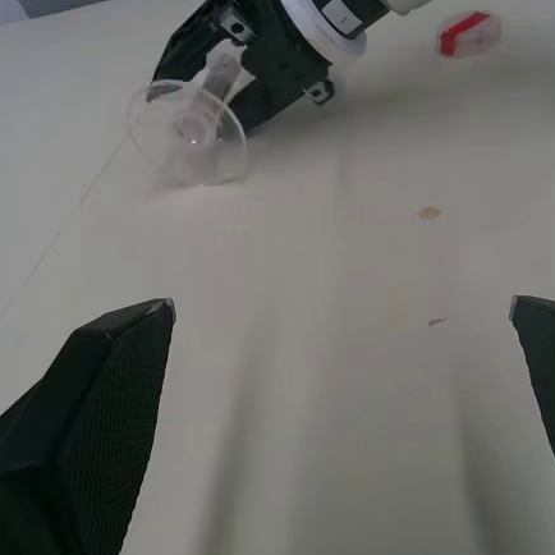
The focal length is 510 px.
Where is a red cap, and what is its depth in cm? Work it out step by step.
Location: (464, 33)
Endpoints: (437, 39), (500, 29)
Size in the image = √((500 - 437)² + (39 - 29)²) = 64 px
Actual size ≈ 4.1 cm
Depth = focal length · actual size / size in the image = 510 · 4.1 / 64 = 32.7 cm
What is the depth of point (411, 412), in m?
0.181
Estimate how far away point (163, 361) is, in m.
0.098
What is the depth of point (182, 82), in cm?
26.5
